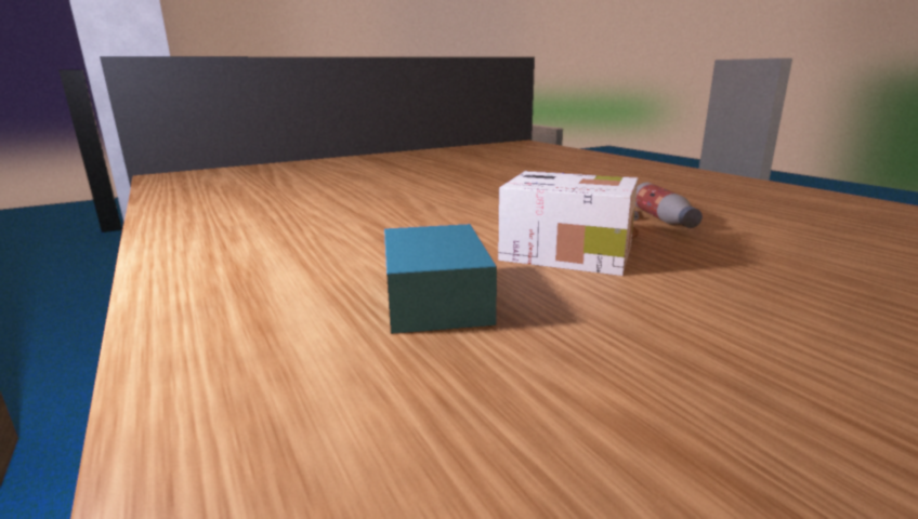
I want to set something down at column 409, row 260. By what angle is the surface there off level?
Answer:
Around 0 degrees.
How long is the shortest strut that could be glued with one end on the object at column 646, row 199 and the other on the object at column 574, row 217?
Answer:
Around 10.5 cm.
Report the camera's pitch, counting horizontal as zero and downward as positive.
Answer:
Around 20 degrees.
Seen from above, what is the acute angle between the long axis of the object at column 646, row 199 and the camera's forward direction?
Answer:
Around 7 degrees.
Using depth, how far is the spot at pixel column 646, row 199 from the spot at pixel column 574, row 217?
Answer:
Around 28.8 cm.
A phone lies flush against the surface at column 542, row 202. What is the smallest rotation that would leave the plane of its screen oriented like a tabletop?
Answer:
Around 90 degrees.
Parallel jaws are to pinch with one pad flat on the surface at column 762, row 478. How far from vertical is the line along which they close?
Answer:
Around 0 degrees.
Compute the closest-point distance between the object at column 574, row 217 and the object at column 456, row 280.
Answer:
Around 5.3 cm.
